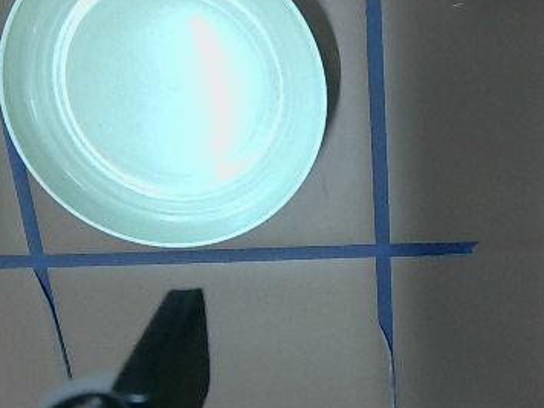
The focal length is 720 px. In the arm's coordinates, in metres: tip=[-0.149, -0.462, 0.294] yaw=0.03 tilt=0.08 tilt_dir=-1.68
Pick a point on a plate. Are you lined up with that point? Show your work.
Plate: pixel (161, 78)
Going straight down, the gripper lands at: (402, 56)
Error right in the image ≈ -0.150 m
Error up in the image ≈ -0.010 m
Image right, in the arm's axes = (cos(yaw), sin(yaw)) = (cos(0.03), sin(0.03)) = (1.000, 0.030)
Image up, in the arm's axes = (-sin(yaw), cos(yaw)) = (-0.030, 1.000)
Move = error right · image right + error up · image up = -0.150 · (1.000, 0.030) + (-0.010) · (-0.030, 1.000) = (-0.150, -0.014) m
New position = tip + move = (-0.149, -0.462) + (-0.150, -0.014) = (-0.299, -0.476) m
Distance to move = √((-0.150)² + (-0.014)²) = 0.151 m
Lined up (within 0.02 m)? 0.151 ≥ 0.02, so no
